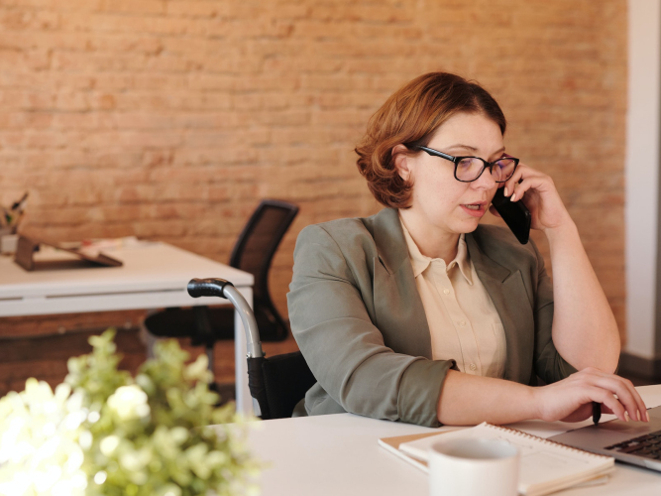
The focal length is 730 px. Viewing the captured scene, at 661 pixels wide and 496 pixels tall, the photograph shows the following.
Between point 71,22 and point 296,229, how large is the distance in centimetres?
149

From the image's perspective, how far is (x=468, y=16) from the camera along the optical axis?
4002mm

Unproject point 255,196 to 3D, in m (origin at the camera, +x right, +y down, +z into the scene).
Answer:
(-0.39, -0.27, 3.80)

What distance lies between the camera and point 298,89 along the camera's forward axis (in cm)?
380

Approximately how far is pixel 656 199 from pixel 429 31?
4.96ft

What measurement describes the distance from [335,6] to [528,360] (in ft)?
9.33

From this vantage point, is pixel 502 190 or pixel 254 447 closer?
pixel 254 447

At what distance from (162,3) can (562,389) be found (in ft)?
10.3

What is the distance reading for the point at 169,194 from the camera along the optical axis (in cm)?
368

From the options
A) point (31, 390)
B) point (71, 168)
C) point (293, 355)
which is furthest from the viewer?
point (71, 168)

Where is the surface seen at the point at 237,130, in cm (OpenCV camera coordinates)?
(-48, -60, 374)

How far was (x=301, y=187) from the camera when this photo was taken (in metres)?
3.86

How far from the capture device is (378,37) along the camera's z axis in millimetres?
3891

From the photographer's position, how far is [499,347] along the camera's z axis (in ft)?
4.56

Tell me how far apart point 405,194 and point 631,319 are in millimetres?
3106

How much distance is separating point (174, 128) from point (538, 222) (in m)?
2.52

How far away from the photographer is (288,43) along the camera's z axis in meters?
3.76

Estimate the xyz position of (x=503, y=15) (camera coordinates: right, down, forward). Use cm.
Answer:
(97, -129, 405)

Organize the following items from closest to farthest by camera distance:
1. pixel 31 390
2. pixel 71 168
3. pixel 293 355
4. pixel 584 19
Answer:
pixel 31 390 < pixel 293 355 < pixel 71 168 < pixel 584 19

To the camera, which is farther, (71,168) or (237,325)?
(71,168)

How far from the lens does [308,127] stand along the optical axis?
383cm

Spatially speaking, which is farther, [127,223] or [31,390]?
[127,223]

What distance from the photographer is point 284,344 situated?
3752 mm
